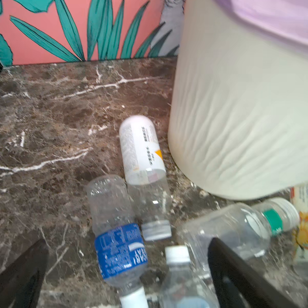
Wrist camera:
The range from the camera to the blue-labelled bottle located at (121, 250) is 8.2 inches.
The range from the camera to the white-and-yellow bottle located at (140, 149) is 10.7 inches.
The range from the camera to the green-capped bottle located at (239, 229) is 9.8 inches.
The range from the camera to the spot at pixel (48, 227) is 10.4 inches.
